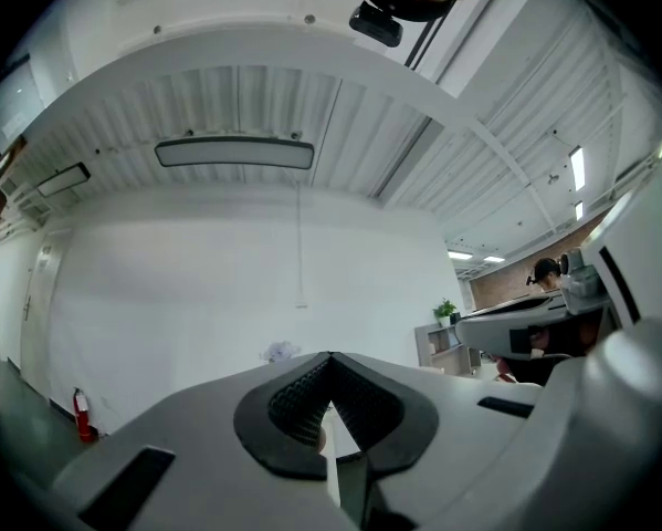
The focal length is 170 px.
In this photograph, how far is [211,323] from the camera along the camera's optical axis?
3.275ft

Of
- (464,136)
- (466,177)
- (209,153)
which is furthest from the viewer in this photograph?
(466,177)

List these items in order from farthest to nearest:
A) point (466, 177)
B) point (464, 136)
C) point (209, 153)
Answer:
1. point (466, 177)
2. point (464, 136)
3. point (209, 153)

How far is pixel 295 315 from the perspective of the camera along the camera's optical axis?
1196 mm

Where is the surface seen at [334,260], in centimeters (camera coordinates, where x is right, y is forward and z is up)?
(3.0, 148.0, 4.4)

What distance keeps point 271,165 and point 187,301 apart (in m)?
1.190

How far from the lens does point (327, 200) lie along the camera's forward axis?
5.784 ft

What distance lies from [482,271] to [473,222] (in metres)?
4.771

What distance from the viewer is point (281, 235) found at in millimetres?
1434

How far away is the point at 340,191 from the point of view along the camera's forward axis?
188.6 centimetres

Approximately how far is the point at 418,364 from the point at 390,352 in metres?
0.344

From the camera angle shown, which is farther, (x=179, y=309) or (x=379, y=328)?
(x=379, y=328)

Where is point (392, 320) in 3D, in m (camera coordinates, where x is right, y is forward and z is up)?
(0.556, 1.403, -0.492)

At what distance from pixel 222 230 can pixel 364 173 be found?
152.3cm

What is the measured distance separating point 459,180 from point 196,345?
3.186m

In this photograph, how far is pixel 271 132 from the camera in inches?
45.30

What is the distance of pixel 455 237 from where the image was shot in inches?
124.95

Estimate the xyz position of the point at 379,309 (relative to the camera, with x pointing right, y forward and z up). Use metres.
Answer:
(0.429, 1.411, -0.386)

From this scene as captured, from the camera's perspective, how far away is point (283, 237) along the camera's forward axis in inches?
56.35

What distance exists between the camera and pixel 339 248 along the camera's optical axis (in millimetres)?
1549

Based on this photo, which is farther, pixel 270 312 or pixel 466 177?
pixel 466 177

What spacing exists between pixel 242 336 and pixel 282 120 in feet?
5.515

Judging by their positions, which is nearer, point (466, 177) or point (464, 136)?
point (464, 136)
